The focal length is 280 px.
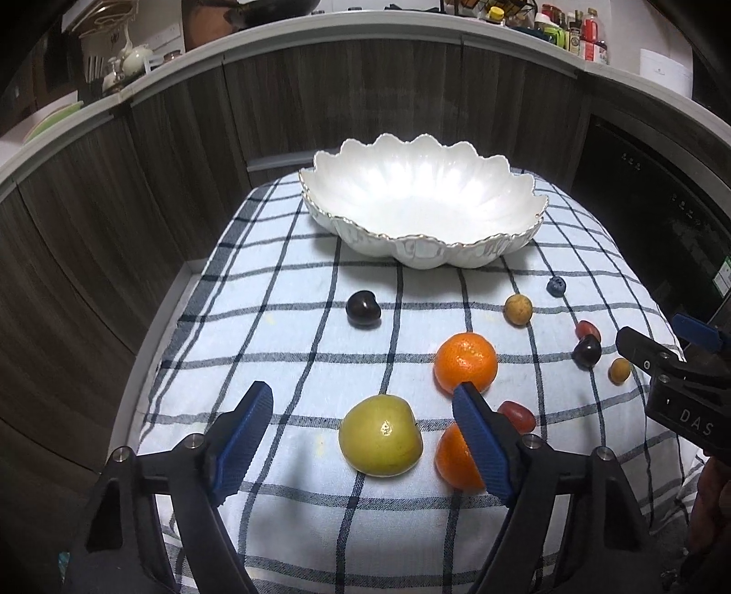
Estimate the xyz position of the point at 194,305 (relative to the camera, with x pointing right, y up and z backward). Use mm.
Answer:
(-169, 5, -247)

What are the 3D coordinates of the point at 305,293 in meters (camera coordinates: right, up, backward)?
(-0.052, 0.017, -0.257)

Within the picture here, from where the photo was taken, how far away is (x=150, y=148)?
0.576 metres

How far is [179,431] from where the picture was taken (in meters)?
0.167

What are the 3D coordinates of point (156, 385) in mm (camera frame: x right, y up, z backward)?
(-177, -64, -187)

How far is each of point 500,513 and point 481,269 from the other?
22.5 centimetres

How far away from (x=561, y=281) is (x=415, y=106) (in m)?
0.585

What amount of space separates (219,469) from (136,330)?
91.3cm

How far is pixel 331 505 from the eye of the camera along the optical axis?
0.141 meters

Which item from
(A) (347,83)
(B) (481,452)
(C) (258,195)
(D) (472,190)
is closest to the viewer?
(B) (481,452)

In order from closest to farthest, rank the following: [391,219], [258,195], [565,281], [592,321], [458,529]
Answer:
[458,529], [592,321], [565,281], [391,219], [258,195]

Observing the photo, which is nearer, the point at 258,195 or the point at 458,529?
the point at 458,529

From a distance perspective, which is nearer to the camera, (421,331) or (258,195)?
(421,331)

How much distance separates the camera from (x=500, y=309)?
0.770ft

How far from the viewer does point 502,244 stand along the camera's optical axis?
0.204 meters

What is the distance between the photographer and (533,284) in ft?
0.828

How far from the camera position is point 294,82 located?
1.654ft

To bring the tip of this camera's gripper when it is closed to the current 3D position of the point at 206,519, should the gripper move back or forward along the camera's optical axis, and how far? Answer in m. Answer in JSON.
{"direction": "back", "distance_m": 0.087}

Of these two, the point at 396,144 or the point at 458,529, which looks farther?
the point at 396,144

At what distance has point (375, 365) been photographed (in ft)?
0.678

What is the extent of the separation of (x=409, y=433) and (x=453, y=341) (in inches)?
2.82

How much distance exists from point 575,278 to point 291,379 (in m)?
0.316

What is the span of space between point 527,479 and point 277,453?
155mm

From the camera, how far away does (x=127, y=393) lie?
60.0cm

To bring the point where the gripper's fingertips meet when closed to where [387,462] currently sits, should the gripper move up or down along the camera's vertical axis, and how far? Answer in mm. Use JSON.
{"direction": "down", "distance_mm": 42}

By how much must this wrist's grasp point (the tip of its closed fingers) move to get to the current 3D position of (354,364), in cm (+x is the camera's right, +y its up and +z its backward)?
(-0.5, -0.5, -7.7)

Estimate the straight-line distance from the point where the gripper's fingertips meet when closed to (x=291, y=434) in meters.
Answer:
0.079
